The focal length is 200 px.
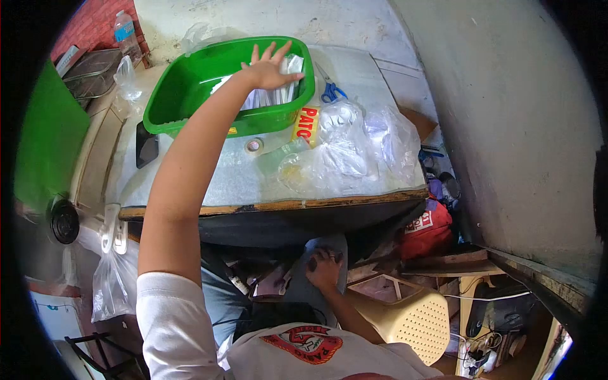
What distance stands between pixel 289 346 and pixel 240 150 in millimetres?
400

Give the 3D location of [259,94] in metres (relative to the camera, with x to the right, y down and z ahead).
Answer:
(-0.115, -0.215, 0.367)

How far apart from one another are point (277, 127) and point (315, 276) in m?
0.419

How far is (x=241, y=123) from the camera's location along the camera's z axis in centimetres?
38.7

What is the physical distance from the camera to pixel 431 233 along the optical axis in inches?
40.30

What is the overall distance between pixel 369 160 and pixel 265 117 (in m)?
0.243

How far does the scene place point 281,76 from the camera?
1.006 ft

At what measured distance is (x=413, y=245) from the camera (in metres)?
1.065

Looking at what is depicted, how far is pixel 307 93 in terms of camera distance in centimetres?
32.7

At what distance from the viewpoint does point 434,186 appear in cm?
106.3

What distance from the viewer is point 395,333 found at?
0.442 metres

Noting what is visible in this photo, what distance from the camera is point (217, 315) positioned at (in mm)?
417

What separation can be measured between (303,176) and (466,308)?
0.882m

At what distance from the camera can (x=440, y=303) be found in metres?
0.485

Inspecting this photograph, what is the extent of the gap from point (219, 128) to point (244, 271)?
0.917m

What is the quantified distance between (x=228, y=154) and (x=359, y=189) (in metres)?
0.306

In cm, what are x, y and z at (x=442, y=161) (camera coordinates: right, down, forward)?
(108.2, -28.0, 133.6)

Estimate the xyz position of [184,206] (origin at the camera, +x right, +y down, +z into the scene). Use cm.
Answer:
(-12.8, 1.2, 16.3)
